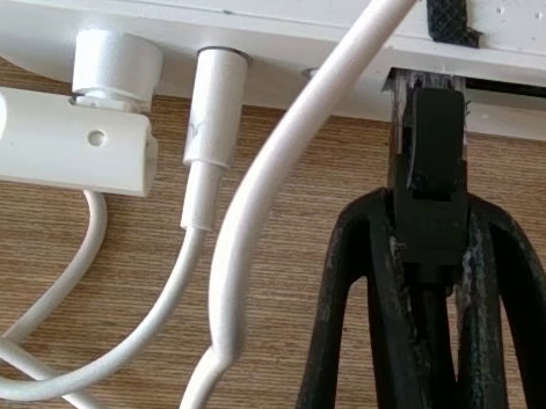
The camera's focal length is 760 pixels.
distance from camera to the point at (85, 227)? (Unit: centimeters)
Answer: 15.5 cm
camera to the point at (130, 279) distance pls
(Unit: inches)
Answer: 6.0 in
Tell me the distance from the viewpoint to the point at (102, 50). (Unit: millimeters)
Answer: 129 mm
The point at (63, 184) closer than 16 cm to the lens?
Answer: Yes
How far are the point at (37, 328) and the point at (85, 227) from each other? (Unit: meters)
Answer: 0.021 m
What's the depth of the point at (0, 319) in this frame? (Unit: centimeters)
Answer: 15.1 cm
